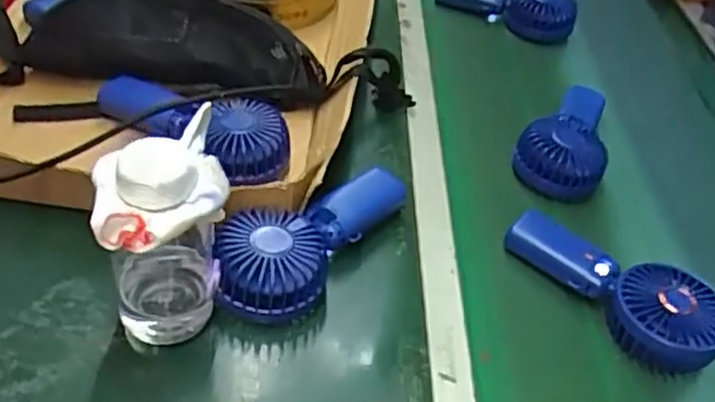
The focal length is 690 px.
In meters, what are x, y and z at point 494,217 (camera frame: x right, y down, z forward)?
(0.213, 0.026, 1.063)

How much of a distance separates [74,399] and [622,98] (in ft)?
2.49

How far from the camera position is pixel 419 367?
0.49m

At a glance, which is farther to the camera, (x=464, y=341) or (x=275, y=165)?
(x=275, y=165)

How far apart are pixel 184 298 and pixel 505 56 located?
1.971 ft

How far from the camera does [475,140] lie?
1029 mm

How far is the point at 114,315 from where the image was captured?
0.48 m

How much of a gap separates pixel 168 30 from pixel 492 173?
22.87 inches

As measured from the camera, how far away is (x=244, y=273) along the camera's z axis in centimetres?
47.4

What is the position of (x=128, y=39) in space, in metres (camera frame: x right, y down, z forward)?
(-0.210, -0.149, 0.630)

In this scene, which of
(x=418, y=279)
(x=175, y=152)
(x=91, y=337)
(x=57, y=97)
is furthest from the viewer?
(x=57, y=97)

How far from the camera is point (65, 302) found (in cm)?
48.5

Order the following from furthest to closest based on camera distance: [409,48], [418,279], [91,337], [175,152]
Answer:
[409,48] → [418,279] → [91,337] → [175,152]

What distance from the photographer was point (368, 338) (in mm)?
518

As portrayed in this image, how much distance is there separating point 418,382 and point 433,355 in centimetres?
2.9

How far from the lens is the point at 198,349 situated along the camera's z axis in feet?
1.58

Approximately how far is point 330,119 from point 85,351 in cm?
31.7

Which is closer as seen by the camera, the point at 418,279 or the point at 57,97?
the point at 418,279

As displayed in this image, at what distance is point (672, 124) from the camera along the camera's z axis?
88.8 cm

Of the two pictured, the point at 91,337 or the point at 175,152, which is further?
the point at 91,337

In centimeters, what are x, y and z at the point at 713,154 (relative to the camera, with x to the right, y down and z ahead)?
(43.7, -5.7, 84.2)

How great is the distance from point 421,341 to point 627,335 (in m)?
0.16

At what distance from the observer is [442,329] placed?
527 mm
